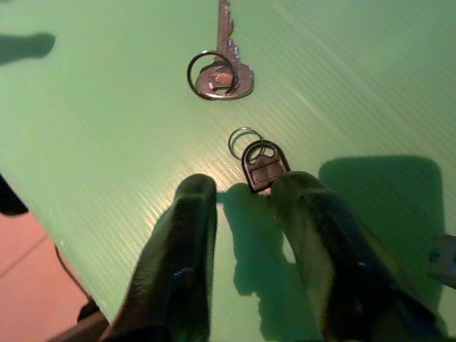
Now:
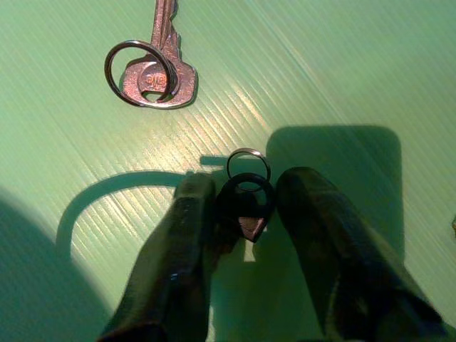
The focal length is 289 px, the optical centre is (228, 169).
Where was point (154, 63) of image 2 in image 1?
[221, 66]
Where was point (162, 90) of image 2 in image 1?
[228, 85]
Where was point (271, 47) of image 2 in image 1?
[308, 46]
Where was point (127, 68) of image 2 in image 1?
[201, 72]
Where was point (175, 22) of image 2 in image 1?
[233, 36]
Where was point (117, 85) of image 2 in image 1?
[195, 85]
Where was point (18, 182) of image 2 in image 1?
[124, 163]
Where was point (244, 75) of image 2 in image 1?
[289, 69]
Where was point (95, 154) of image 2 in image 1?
[179, 139]
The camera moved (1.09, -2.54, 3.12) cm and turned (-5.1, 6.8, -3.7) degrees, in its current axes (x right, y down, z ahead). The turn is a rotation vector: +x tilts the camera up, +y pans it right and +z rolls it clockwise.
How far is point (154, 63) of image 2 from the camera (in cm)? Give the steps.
Same point in image 1: (221, 66)
Lens distortion: small
Without the rotation = (221, 66) rotated by (5.1, -6.8, 3.7) degrees = (193, 34)
Shift in x = 193 − 154 = 39 px
Pixels from centre = 193 − 228 = -35 px
Depth = (focal length × move right − pixels from centre × move ahead) / shift = (289 × 1.09 − (-35) × 3.12) / 39 = (315.01 − (-109.2)) / 39 = 424.21 / 39 = 10.9 cm
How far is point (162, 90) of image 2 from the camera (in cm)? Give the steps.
Same point in image 1: (228, 85)
Lens distortion: small
Without the rotation = (228, 85) rotated by (5.1, -6.8, 3.7) degrees = (200, 55)
Shift in x = 200 − 162 = 38 px
Pixels from centre = 200 − 228 = -28 px
Depth = (focal length × move right − pixels from centre × move ahead) / shift = (289 × 1.09 − (-28) × 3.12) / 38 = (315.01 − (-87.36)) / 38 = 402.37 / 38 = 10.6 cm
